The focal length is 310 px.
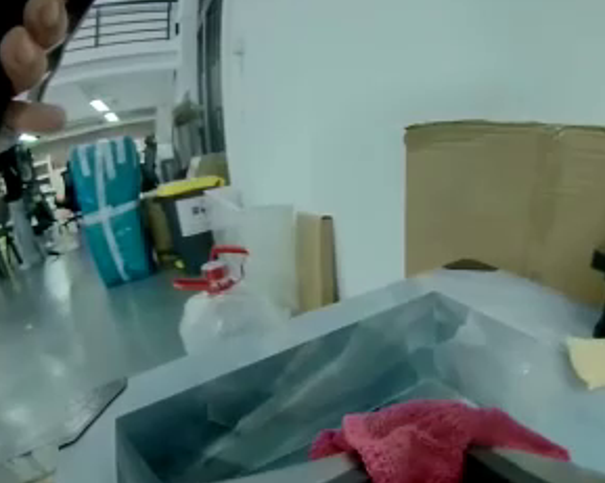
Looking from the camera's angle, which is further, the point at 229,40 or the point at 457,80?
the point at 229,40

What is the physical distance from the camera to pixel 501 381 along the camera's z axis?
26.4cm

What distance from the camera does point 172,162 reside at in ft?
16.009

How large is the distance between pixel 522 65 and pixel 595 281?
1.041ft

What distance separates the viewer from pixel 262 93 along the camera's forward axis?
1.353m

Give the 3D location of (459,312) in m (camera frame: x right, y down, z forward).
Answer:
(0.168, 0.079, 0.311)

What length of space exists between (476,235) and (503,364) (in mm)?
234

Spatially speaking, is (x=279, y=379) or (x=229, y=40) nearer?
(x=279, y=379)

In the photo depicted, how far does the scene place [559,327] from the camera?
8.76 inches

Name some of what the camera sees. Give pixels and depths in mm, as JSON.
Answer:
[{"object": "red towel", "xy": [402, 467], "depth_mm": 76}, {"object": "sink basin", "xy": [296, 379], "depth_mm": 297}]

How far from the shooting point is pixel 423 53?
1.671 ft

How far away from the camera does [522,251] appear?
353mm

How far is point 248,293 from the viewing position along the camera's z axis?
82.1cm

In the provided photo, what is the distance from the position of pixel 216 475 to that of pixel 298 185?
3.136 ft

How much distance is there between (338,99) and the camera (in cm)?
80.6

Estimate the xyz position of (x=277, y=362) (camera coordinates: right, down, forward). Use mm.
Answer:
(-27, 107, 285)

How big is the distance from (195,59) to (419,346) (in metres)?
5.244

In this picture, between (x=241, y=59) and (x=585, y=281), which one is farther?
(x=241, y=59)
